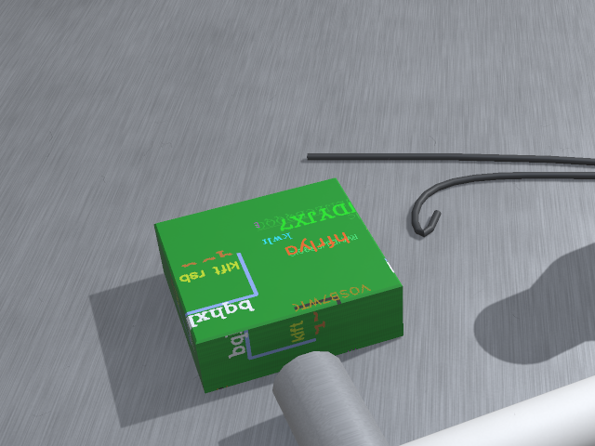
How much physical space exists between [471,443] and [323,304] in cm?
7.9

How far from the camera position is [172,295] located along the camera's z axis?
0.416 metres

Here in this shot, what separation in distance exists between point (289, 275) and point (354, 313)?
0.029 meters

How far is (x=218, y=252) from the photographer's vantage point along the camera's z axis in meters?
0.399

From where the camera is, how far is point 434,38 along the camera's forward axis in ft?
1.878

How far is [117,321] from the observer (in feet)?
1.354

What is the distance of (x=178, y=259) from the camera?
0.397 meters

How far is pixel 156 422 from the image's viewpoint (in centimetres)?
37.0

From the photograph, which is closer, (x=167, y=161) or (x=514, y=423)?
(x=514, y=423)

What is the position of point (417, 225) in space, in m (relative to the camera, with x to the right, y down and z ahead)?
(0.052, 0.001, 0.441)

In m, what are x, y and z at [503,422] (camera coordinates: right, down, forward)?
(0.066, 0.064, 0.327)

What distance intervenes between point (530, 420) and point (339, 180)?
17.9 cm

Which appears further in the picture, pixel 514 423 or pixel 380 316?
pixel 380 316

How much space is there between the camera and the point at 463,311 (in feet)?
1.321

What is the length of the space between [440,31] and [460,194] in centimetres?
15.2

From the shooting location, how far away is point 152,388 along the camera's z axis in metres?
0.383

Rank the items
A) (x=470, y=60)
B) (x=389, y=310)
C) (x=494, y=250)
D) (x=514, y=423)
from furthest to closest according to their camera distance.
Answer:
(x=470, y=60) → (x=494, y=250) → (x=389, y=310) → (x=514, y=423)

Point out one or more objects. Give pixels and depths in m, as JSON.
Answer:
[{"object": "box", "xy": [277, 282], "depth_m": 0.383}]
